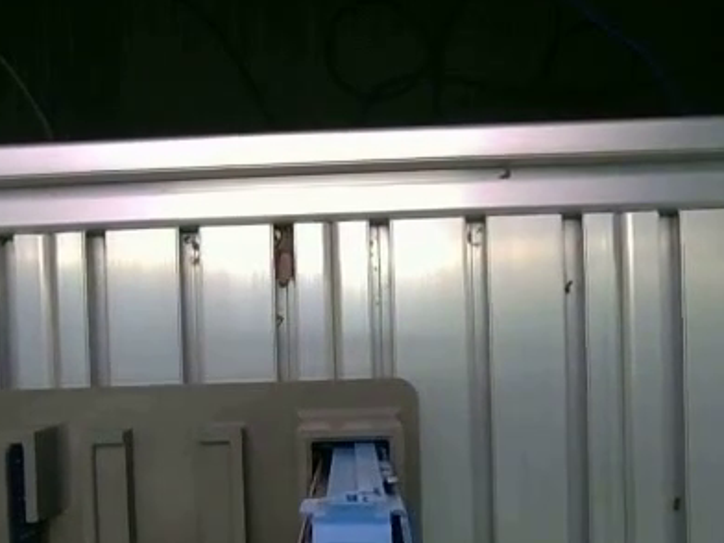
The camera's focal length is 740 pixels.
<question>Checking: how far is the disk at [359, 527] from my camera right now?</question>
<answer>149 millimetres</answer>
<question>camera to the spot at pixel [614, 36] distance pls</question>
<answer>1183 millimetres</answer>
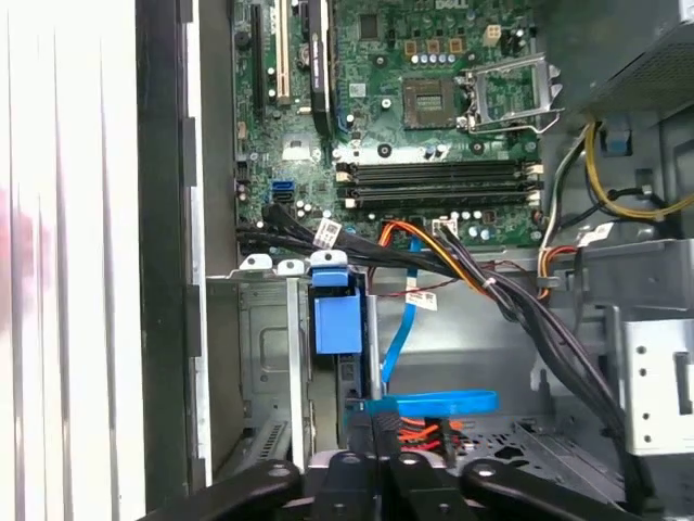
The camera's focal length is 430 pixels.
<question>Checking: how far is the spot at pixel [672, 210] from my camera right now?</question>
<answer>292 millimetres</answer>
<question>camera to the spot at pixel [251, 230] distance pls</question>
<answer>323 millimetres</answer>
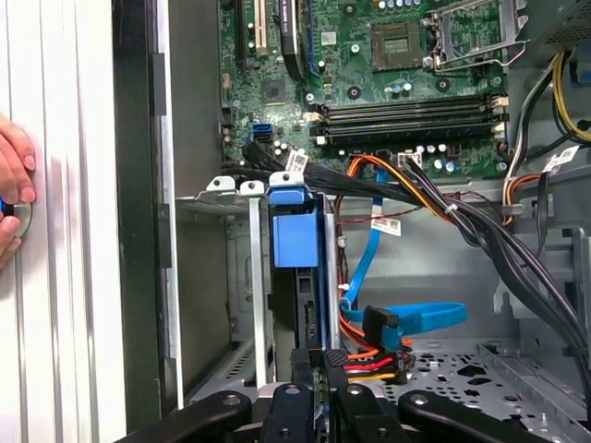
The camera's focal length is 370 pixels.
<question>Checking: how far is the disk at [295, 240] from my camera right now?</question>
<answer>183 millimetres</answer>
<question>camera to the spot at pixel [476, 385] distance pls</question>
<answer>248 millimetres</answer>
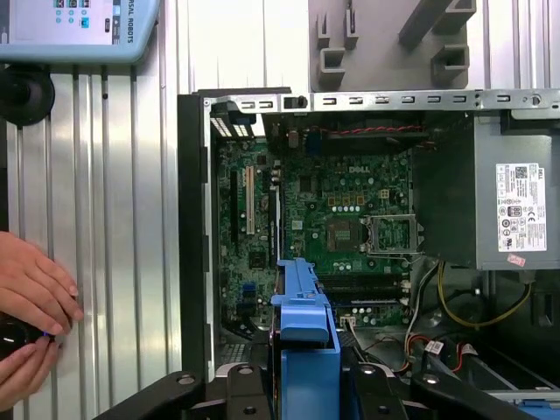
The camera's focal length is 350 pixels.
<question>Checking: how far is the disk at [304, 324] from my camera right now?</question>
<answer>131 millimetres</answer>
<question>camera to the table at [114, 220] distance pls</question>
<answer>472 millimetres</answer>
